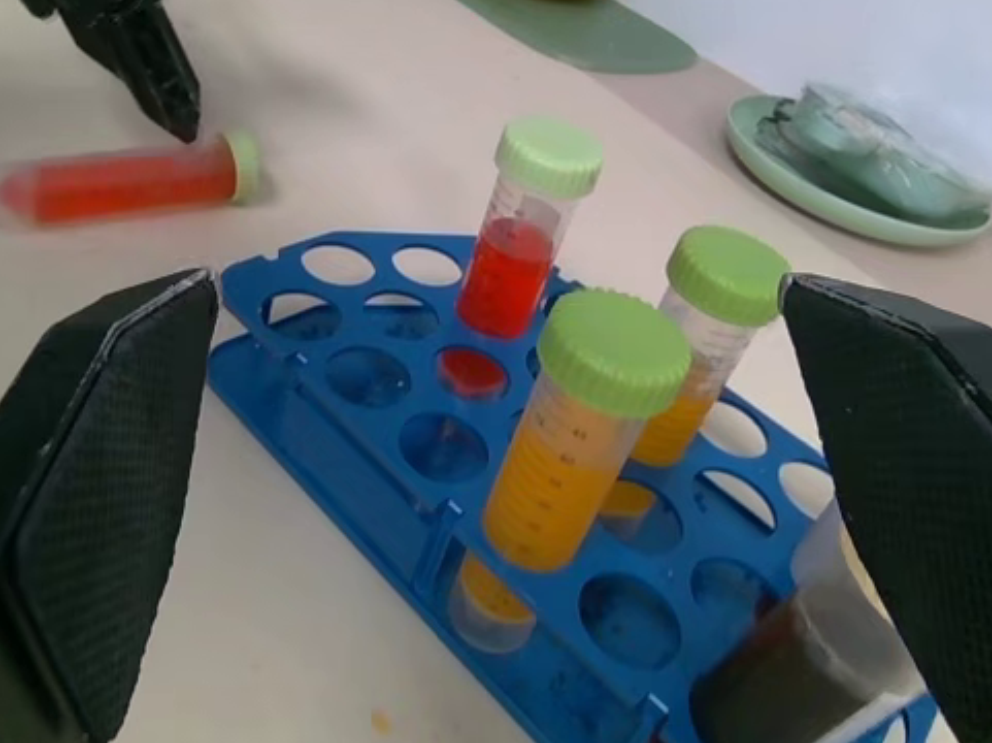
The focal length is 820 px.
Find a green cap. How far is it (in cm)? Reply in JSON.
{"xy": [609, 347], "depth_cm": 18.2}
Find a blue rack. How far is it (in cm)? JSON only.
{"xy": [335, 384], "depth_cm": 26.7}
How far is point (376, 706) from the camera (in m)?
0.226
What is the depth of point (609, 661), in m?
0.203
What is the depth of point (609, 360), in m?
0.179
